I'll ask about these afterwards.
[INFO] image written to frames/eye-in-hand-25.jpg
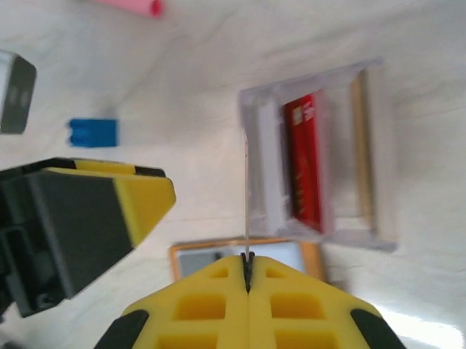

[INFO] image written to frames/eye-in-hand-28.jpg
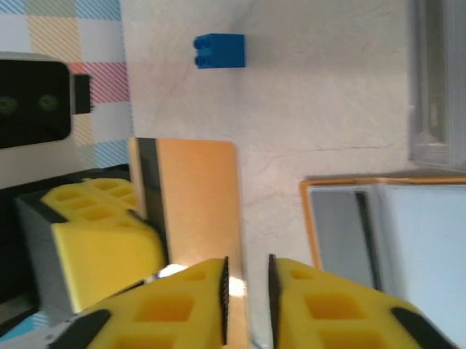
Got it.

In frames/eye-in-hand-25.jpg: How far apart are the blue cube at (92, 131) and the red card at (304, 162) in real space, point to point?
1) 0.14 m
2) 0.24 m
2) 0.24 m
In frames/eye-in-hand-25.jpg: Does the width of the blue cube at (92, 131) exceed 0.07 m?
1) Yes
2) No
2) No
